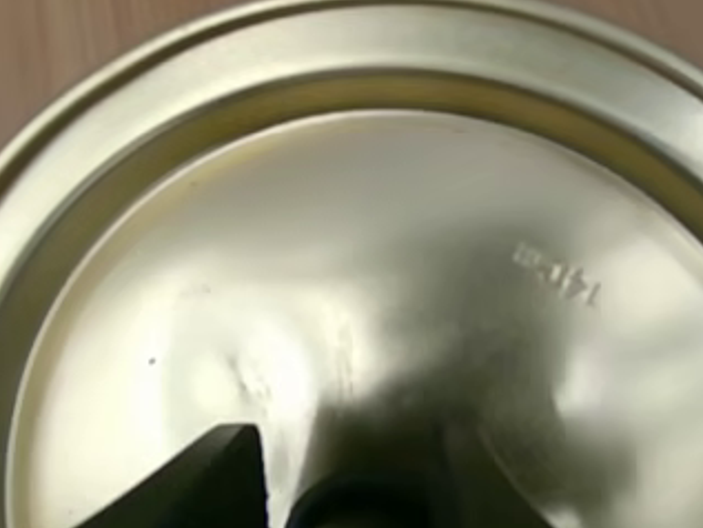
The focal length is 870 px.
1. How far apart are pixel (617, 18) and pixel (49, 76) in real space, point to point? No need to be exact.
about 19cm
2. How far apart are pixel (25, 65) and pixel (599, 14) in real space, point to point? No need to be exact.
about 19cm
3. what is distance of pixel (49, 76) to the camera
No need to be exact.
about 30cm
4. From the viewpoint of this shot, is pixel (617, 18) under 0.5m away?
yes
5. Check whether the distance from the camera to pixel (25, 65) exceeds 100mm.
yes
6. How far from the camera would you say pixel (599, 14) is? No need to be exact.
about 26cm
